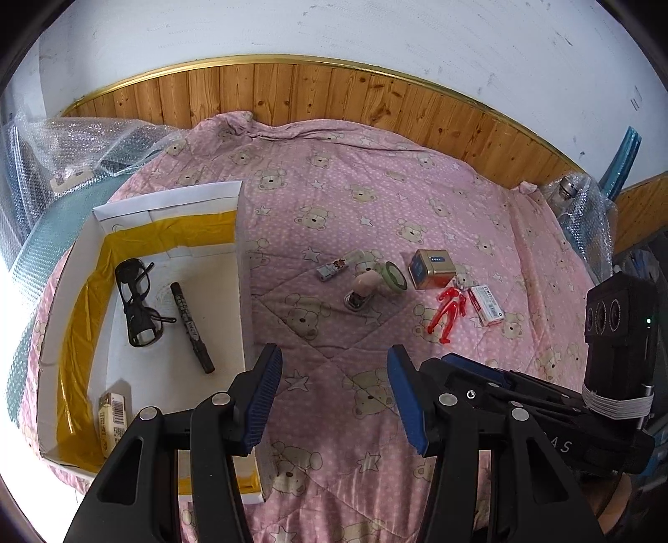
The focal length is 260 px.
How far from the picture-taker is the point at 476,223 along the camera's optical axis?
1.670ft

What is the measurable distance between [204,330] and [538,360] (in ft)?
1.70

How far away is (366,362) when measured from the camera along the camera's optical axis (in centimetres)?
29.7

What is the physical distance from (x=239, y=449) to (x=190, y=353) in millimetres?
250

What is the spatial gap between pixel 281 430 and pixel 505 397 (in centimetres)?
22.1

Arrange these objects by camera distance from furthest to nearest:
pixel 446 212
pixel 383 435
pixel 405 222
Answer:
1. pixel 446 212
2. pixel 405 222
3. pixel 383 435

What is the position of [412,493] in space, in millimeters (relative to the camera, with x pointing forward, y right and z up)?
(204, 88, -234)

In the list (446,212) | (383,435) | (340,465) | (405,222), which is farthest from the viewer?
(446,212)

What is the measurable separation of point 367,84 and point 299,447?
0.70 meters

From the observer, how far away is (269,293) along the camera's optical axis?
33.0 centimetres

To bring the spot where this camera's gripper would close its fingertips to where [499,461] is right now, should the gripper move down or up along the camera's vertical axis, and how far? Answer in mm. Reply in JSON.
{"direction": "down", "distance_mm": 22}

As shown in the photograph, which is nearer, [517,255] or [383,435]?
[383,435]

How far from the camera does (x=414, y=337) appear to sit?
0.33 meters

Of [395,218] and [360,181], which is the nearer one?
[395,218]

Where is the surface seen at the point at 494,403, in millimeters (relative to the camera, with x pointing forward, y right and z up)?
(101, 82, -61)

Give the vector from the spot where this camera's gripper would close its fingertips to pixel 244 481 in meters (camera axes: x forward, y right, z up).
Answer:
(0.037, -0.079, -0.141)

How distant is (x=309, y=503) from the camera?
0.19m

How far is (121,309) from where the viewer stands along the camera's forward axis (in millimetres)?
266

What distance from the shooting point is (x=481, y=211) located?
1.786 ft

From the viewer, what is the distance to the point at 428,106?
506 mm

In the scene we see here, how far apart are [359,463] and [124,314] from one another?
352 millimetres

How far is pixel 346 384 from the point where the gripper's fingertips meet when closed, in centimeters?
16.8

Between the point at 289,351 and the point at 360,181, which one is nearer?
the point at 289,351

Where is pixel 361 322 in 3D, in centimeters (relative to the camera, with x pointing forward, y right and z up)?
(32.8, 3.6, -5.1)

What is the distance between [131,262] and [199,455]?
0.36m

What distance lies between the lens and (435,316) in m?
0.35

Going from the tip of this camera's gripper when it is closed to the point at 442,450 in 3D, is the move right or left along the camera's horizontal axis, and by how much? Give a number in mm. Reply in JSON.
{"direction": "right", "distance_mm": 32}
